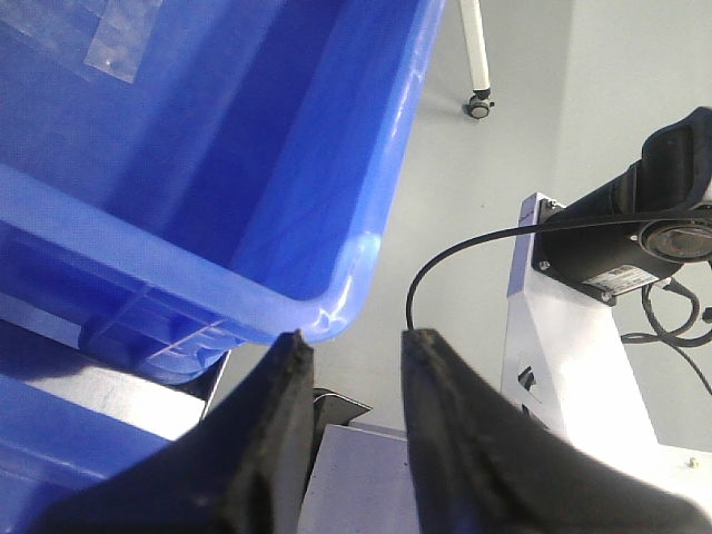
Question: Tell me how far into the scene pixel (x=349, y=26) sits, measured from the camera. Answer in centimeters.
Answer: ~40.8cm

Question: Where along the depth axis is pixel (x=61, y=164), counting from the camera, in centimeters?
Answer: ~31.7cm

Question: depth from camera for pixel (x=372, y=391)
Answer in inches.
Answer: ~48.3in

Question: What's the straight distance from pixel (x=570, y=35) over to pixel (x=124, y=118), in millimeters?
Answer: ~2088mm

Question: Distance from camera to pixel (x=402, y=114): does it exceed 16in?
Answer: no

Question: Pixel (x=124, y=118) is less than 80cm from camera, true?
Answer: yes

